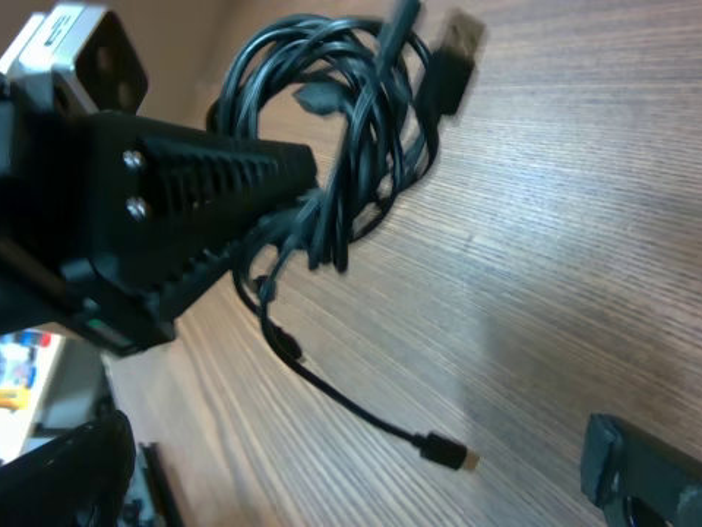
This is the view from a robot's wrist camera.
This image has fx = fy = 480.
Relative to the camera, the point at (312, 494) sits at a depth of 34 centimetres.
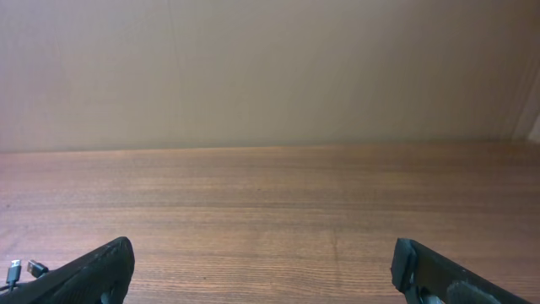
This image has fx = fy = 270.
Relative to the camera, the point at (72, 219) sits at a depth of 42 centimetres.
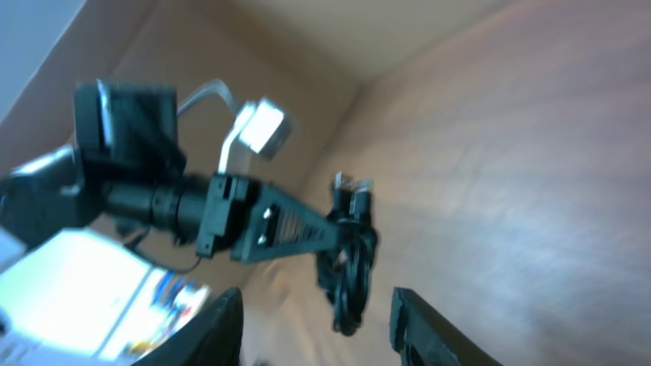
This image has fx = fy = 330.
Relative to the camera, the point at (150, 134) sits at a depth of 26 centimetres.
